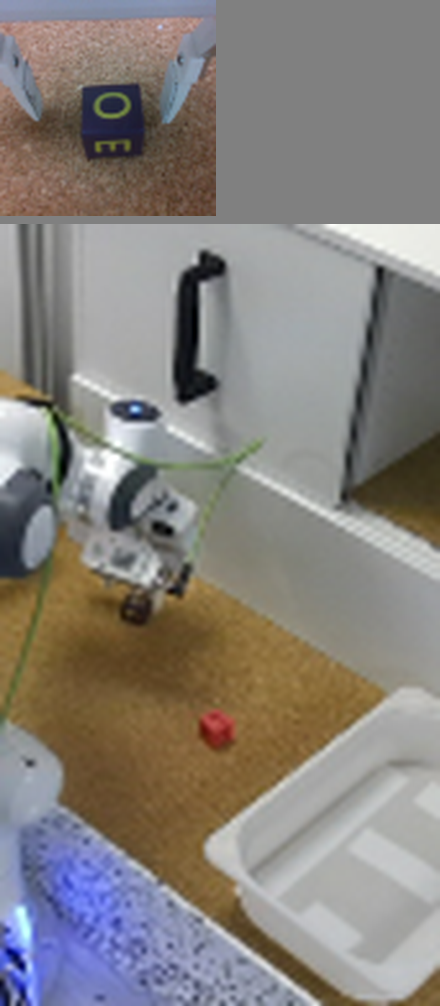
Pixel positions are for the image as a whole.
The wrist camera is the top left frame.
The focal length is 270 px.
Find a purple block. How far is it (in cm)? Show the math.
Location: (114, 122)
Edges: (113, 86), (113, 155)
Apparent size = 155 - 86 = 69 px
True size ≈ 4.1 cm
Depth = focal length * true size / apparent size = 270 * 4.1 / 69 = 16.0 cm
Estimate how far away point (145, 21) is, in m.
0.246
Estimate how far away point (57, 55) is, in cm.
22.7
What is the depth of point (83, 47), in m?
0.230
